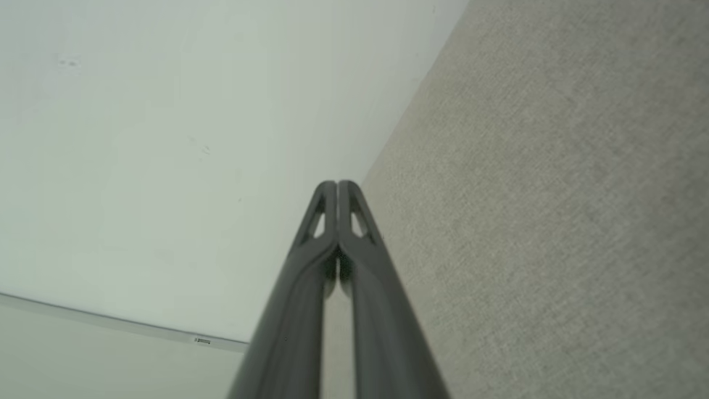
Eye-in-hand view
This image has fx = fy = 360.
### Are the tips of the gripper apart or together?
The tips are together.

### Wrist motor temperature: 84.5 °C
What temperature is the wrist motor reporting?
The wrist motor is reporting 84.5 °C.

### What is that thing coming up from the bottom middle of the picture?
It is a dark grey gripper with two fingers.

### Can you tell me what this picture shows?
A dark two-fingered gripper reaches into view in front of a speckled grey-beige surface and a smooth white surface that meet along a diagonal line.

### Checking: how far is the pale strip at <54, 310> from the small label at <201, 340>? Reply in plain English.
The direct distance between the pale strip at <54, 310> and the small label at <201, 340> works out to 0.418 meters.

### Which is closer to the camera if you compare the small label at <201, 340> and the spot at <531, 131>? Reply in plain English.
Of the small label at <201, 340> and the spot at <531, 131>, the one in front from the camera's view is the spot at <531, 131>.

